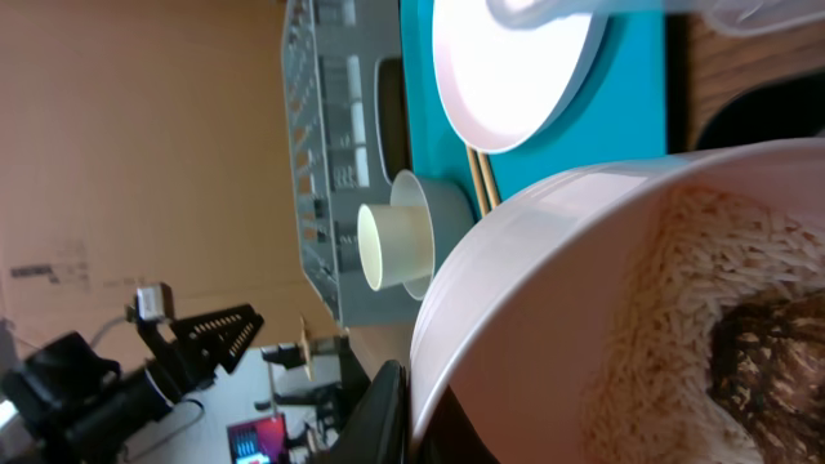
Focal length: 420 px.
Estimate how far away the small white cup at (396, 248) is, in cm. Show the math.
True span ~ 6.4 cm
Edge pixels: (391, 207), (400, 282)
Span in pixels = sqrt((400 - 391)**2 + (282 - 207)**2) = 76 px
Distance = focal length * true span / span in pixels = 420 * 6.4 / 76 = 35.4 cm
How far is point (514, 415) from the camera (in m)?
0.12
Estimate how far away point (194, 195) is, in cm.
95.1
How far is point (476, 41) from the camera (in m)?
0.32
